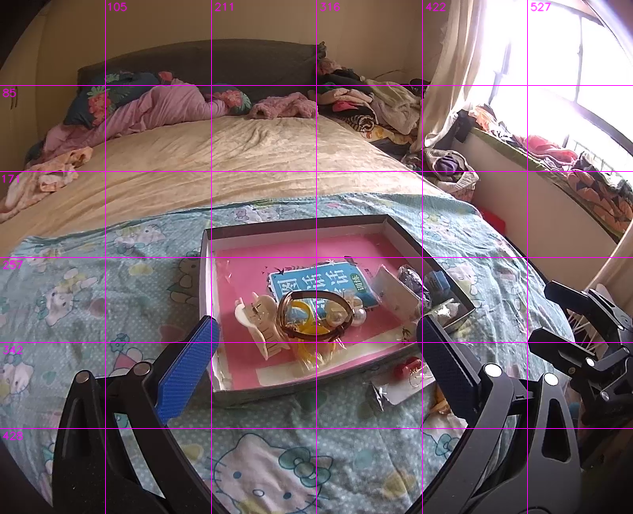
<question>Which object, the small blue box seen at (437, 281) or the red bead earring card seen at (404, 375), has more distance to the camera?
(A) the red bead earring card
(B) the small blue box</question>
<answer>B</answer>
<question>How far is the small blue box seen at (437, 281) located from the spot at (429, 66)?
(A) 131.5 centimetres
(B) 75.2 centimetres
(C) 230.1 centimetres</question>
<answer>C</answer>
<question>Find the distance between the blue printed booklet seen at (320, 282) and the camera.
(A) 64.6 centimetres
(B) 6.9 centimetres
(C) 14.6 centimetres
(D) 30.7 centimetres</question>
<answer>D</answer>
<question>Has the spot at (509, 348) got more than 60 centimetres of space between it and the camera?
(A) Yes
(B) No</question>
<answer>B</answer>
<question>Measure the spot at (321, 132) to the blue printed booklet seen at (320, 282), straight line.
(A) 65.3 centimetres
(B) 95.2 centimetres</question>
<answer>B</answer>
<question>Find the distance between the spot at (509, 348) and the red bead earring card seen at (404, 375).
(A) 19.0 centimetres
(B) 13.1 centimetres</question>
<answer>A</answer>
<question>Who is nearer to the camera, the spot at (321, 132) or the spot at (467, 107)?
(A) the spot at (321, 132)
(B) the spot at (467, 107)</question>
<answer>A</answer>
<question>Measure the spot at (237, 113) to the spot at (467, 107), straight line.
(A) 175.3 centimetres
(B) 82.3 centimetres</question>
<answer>A</answer>
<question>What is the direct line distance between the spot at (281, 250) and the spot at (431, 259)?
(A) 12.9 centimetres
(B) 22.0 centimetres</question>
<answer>B</answer>
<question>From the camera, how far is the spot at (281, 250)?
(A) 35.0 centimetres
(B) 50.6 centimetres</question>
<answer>A</answer>
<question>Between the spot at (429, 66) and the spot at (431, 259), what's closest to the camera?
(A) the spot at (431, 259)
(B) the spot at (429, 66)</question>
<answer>A</answer>
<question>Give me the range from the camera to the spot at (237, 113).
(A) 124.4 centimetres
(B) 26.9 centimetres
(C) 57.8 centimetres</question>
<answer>A</answer>
